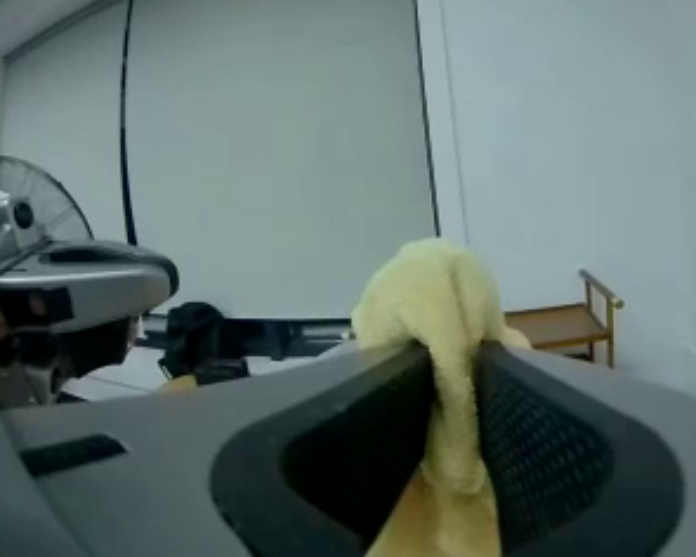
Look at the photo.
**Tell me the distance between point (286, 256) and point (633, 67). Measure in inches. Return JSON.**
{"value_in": 70.0}

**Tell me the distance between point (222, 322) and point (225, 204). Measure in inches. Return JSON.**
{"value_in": 23.9}

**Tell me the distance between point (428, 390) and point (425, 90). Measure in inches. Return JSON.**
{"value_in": 54.0}

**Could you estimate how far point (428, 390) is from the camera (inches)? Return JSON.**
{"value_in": 4.3}

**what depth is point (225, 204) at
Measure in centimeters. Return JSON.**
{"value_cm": 186.7}

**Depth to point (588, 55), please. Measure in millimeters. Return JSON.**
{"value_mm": 958}

